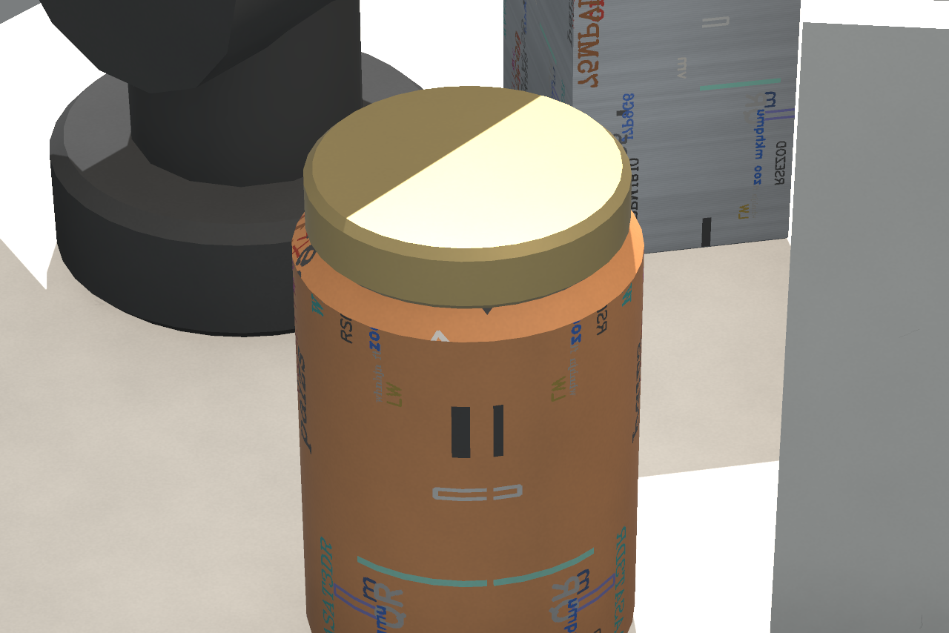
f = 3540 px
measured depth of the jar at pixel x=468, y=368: 29 inches
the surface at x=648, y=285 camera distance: 37 inches
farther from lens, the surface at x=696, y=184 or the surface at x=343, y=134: The surface at x=696, y=184
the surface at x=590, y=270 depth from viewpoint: 29 inches
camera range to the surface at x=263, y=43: 35 inches
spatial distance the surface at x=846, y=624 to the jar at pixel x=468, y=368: 5 inches
